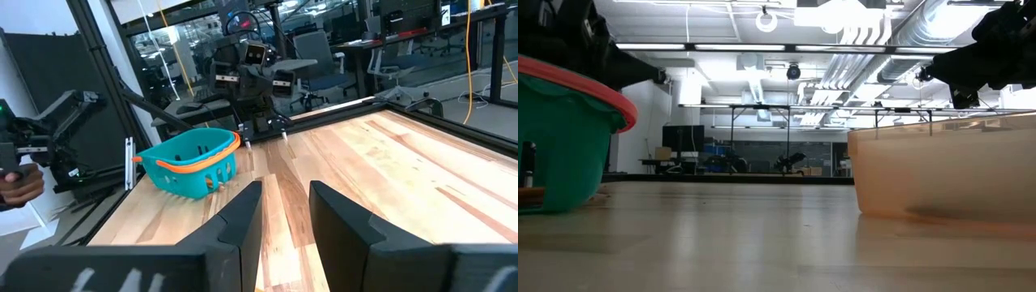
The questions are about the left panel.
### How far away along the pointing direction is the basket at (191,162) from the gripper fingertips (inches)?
12.9 inches.

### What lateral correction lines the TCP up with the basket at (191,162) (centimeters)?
13.7 centimeters to the left.

